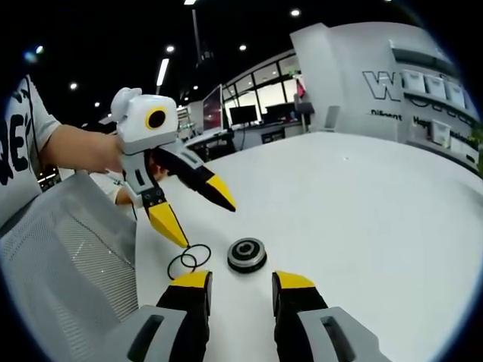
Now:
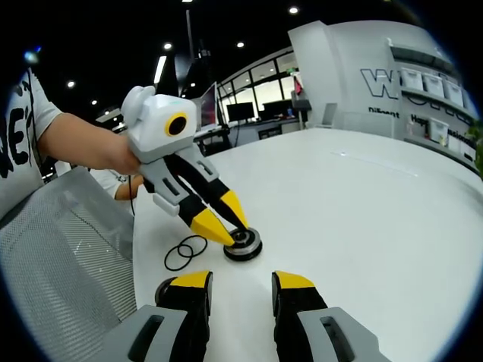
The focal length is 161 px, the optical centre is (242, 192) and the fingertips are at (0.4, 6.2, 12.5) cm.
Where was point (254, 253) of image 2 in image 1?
[259, 265]
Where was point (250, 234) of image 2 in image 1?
[254, 245]
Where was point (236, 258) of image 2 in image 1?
[240, 270]
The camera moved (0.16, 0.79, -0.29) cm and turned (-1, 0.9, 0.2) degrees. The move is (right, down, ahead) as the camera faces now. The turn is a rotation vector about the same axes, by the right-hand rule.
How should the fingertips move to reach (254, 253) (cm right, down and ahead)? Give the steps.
In image 1: (259, 265)
Lens distortion: small
With the camera's turn undone = (259, 265) rotated by (1, -0.9, -0.2) degrees = (257, 261)
Parallax in y = 261 - 253 = 8 px, too small to triangulate
Estimated depth ≈ 16.2 cm
Right of the camera ≈ 1.3 cm
Down from the camera ≈ 6.5 cm
Offset = (right, down, depth) - fingertips = (1.3, 6.5, 16.2) - (0.4, 6.2, 12.5) = (0.9, 0.3, 3.7) cm
Between the fingers? no
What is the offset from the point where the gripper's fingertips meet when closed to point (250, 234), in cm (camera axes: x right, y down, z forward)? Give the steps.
In image 1: (254, 245)
Lens distortion: small
With the camera's turn undone = (254, 245) rotated by (1, -0.9, -0.2) degrees = (252, 242)
Parallax in y = 242 - 234 = 8 px, too small to triangulate
Estimated depth ≈ 17.5 cm
Right of the camera ≈ 0.8 cm
Down from the camera ≈ 4.7 cm
Offset = (right, down, depth) - fingertips = (0.8, 4.7, 17.5) - (0.4, 6.2, 12.5) = (0.4, -1.5, 5.0) cm
Between the fingers? no
